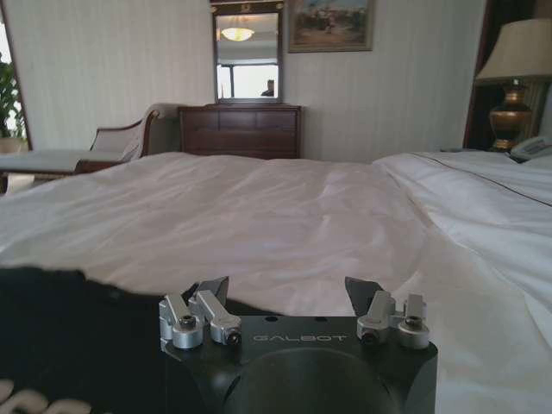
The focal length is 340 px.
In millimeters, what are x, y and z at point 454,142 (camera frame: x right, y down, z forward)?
(1691, -626, 3128)

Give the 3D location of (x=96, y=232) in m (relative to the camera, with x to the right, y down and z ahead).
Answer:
(-0.334, 0.043, 0.639)

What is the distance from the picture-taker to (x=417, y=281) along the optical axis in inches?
18.19

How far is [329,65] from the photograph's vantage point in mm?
3129

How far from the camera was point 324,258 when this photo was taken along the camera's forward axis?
0.571 metres

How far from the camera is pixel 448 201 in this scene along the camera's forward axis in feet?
2.633

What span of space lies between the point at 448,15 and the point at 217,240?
3.254 meters

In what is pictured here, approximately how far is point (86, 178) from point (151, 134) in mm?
1972

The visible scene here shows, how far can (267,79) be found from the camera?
3.228 meters

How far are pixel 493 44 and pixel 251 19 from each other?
2.056 metres

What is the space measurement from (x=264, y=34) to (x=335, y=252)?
3.048 metres

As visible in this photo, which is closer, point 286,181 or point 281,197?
point 281,197

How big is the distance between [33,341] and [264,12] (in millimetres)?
3333

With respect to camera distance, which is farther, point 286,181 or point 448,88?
point 448,88

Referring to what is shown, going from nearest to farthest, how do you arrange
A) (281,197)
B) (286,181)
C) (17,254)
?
(17,254)
(281,197)
(286,181)

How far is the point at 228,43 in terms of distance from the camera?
3182 millimetres

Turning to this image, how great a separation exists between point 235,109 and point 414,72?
1649 mm

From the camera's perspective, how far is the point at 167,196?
887 millimetres

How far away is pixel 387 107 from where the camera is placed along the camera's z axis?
3148 millimetres

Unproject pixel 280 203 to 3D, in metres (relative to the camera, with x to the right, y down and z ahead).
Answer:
(0.021, -0.015, 0.832)

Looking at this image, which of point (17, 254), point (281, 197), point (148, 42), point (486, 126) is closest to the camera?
point (17, 254)

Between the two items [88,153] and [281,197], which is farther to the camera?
[88,153]

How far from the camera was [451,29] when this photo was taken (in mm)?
2891
